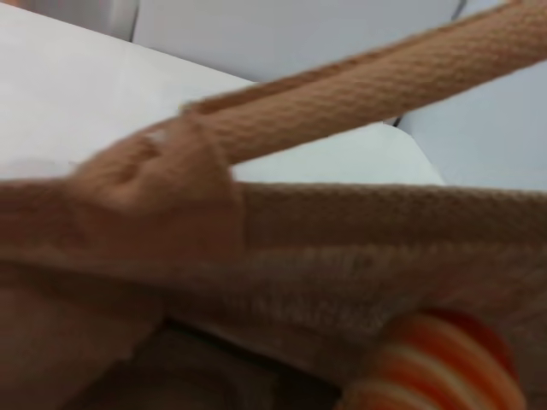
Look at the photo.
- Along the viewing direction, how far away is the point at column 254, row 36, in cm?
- approx. 70.1 centimeters
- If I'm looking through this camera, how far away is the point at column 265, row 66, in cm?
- approx. 73.2 centimeters
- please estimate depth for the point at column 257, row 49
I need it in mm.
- approx. 715 millimeters
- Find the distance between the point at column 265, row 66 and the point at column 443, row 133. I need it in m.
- approx. 0.261 meters
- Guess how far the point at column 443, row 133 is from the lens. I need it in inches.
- approx. 26.8 inches
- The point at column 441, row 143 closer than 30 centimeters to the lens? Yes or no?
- no
